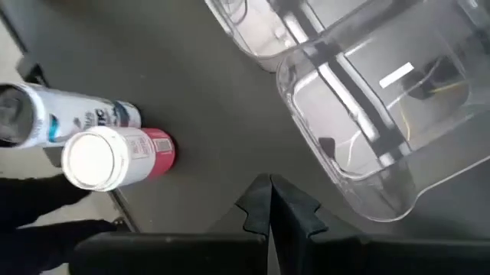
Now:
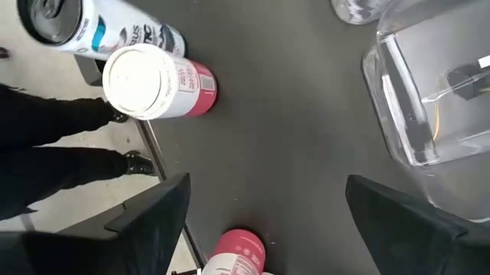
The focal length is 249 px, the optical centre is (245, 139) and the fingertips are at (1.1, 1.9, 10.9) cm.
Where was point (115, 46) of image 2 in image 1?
[71, 133]
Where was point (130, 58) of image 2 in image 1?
[84, 141]
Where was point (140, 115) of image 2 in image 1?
[101, 188]
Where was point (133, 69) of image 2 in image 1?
[88, 150]
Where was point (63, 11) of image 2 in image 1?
[20, 117]
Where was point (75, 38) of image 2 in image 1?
[31, 136]
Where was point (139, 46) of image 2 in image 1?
[91, 129]
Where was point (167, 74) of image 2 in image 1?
[118, 148]
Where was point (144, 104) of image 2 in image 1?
[103, 177]
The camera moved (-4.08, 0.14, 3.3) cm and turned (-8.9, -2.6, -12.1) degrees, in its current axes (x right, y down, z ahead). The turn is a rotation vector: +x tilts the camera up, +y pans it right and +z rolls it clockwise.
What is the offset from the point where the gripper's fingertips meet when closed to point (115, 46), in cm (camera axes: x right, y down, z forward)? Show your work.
In image 1: (71, 133)
Lens distortion: small, but the shift is too small to rely on once the turn is undone
Depth by eye ≈ 20.5 cm
Right of the camera = (x − centre x) × depth ÷ focal length = (115 − 245) × 20.5 ÷ 249 = -10.7 cm
Down from the camera = (y − centre y) × depth ÷ focal length = (46 − 139) × 20.5 ÷ 249 = -7.7 cm
Offset = (right, down, depth) − fingertips = (-10.7, -7.7, 20.5) − (1.1, 1.9, 10.9) = (-11.8, -9.6, 9.6) cm
Between the fingers? no
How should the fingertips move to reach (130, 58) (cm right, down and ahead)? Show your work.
In image 1: (84, 141)
Lens distortion: small
Corrected for the turn = (84, 141) rotated by (8.9, 2.6, 12.1) degrees = (103, 70)
Parallax in x = 103 − 130 = -27 px
Pixels from centre = 103 − 245 = -142 px
Depth = (focal length × move right − pixels from centre × move ahead) ÷ parallax = (249 × (-4.08) − (-142) × 3.3) ÷ (-27) = (-1015.92 − (-468.6)) ÷ (-27) = -547.32 ÷ (-27) = 20.3 cm
Right of the camera = (x − centre x) × depth ÷ focal length = (130 − 245) × 20.3 ÷ 249 = -9.4 cm
Down from the camera = (y − centre y) × depth ÷ focal length = (58 − 139) × 20.3 ÷ 249 = -6.6 cm
Offset = (right, down, depth) − fingertips = (-9.4, -6.6, 20.3) − (1.1, 1.9, 10.9) = (-10.5, -8.5, 9.4) cm
Between the fingers? no
